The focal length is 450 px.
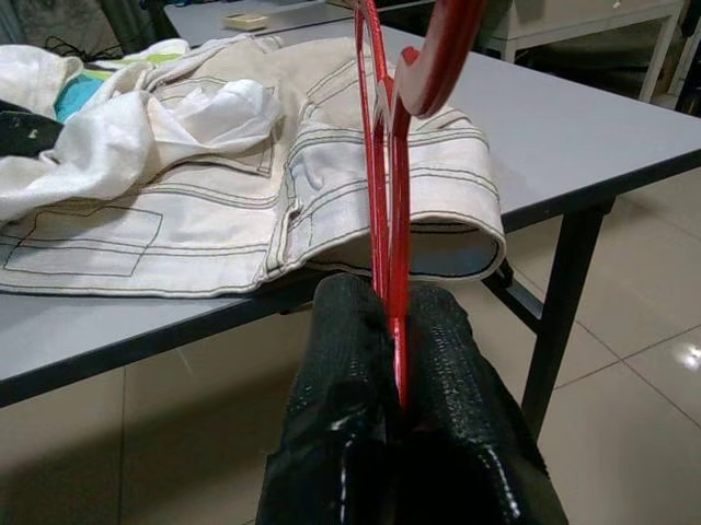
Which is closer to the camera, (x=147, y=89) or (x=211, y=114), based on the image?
(x=211, y=114)

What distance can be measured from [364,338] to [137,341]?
185 mm

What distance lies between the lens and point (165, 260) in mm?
247

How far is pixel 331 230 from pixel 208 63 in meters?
0.34

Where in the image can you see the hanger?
(378, 165)

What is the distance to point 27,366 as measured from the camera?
8.12 inches

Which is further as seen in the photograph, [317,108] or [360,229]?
[317,108]

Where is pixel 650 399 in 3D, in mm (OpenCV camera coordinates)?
(594, 272, 866)

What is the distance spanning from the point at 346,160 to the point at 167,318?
12.3 cm

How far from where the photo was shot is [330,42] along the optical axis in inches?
16.67

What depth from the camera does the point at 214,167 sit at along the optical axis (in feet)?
1.01

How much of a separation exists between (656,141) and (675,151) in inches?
0.57

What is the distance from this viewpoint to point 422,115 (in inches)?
2.41

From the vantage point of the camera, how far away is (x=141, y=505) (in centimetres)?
82.2

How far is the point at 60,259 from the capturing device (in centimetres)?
25.2

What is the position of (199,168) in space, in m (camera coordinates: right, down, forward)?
(-0.101, -0.063, 0.304)

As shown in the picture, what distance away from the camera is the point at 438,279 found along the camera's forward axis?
0.23 m

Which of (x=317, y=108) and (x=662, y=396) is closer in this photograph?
(x=317, y=108)
